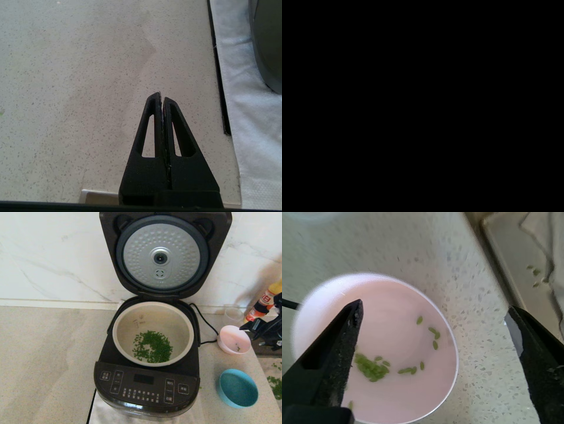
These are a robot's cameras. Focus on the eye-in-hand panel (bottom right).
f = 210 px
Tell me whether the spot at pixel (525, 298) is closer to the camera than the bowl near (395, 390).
No
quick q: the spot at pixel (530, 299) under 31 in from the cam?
Yes
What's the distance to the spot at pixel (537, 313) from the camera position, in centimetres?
35.2 cm
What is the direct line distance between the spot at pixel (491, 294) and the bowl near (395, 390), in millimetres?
129 mm
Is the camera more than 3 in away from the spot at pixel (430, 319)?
Yes
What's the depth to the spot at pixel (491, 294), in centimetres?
18.1 cm
